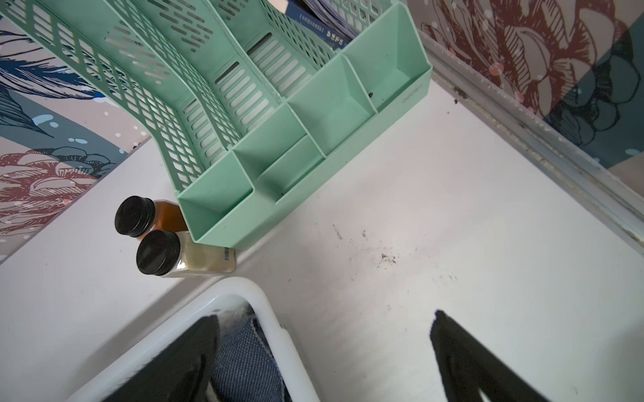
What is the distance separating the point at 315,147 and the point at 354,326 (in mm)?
203

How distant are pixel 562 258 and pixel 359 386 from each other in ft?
0.766

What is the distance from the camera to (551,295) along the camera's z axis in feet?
0.698

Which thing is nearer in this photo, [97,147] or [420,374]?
[420,374]

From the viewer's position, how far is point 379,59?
0.944ft

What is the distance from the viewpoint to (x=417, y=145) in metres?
0.291

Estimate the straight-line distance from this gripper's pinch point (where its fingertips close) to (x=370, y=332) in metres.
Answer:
0.180

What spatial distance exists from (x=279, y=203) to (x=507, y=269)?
0.833 ft

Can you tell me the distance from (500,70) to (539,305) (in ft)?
0.923

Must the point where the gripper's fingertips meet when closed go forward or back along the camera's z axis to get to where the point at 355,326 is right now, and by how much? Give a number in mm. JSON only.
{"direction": "forward", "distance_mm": 156}

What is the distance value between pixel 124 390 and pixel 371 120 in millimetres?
276

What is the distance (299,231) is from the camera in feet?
0.990

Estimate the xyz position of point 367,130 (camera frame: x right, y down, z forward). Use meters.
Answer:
(0.057, -0.080, 0.283)

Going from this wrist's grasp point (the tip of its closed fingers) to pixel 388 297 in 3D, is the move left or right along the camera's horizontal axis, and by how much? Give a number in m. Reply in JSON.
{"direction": "right", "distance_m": 0.072}

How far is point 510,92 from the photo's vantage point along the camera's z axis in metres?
0.313

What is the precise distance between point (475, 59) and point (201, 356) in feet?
1.466

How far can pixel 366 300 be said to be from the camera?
255 millimetres

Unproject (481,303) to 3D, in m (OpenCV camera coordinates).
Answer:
(0.159, 0.097, 0.226)

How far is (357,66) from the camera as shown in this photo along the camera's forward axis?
27.5 centimetres

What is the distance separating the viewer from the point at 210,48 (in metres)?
0.400

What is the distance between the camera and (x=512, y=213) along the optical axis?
0.241 meters

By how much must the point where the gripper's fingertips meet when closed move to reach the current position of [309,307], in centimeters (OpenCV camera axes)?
(-1.7, 7.0, 17.6)

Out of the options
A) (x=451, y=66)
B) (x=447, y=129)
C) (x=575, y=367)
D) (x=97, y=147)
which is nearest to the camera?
(x=575, y=367)

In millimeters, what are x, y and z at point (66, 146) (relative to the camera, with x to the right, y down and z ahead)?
(-499, -96, 439)

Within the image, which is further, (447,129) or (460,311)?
(447,129)

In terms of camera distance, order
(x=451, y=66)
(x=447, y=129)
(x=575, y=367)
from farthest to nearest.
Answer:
(x=451, y=66) → (x=447, y=129) → (x=575, y=367)

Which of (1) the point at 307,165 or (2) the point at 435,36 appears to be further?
(2) the point at 435,36
